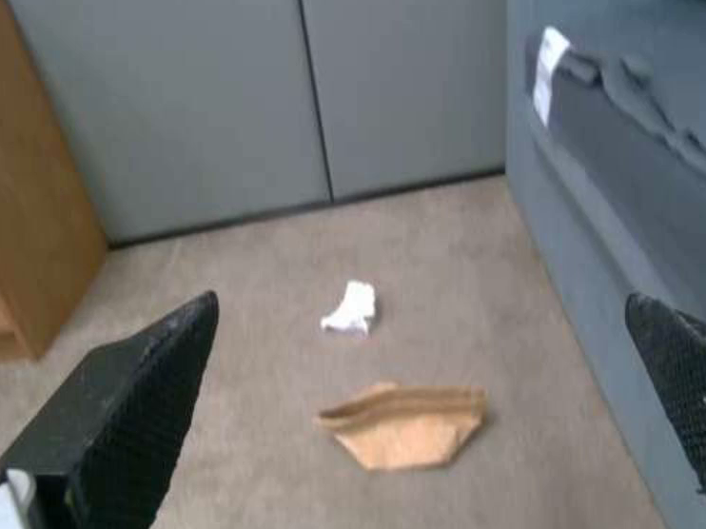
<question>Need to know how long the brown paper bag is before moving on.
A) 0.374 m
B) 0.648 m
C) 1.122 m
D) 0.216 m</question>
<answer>D)</answer>
